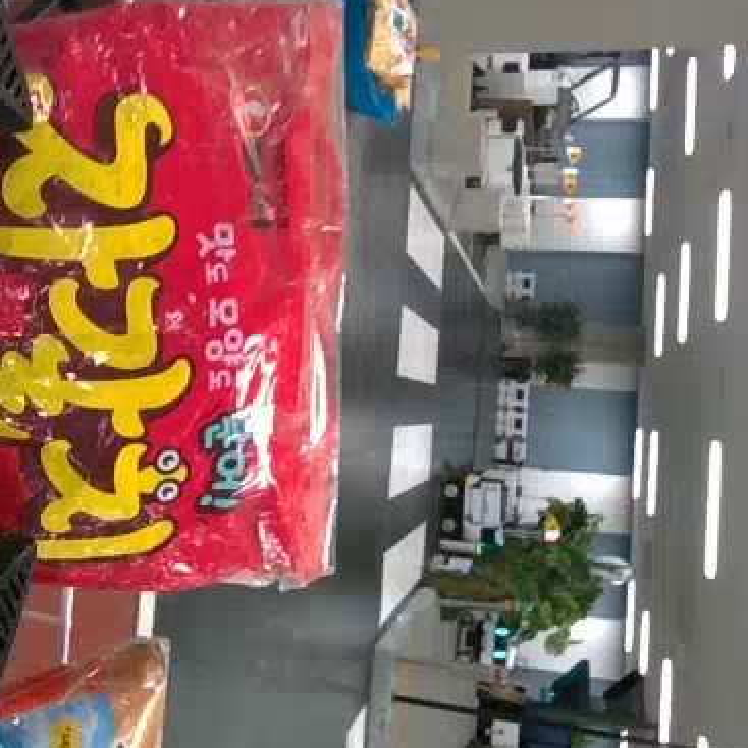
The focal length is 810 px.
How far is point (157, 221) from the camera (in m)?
0.193
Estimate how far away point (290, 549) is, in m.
0.222
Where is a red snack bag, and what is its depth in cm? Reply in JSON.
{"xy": [109, 284], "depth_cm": 18.9}
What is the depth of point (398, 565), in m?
6.089
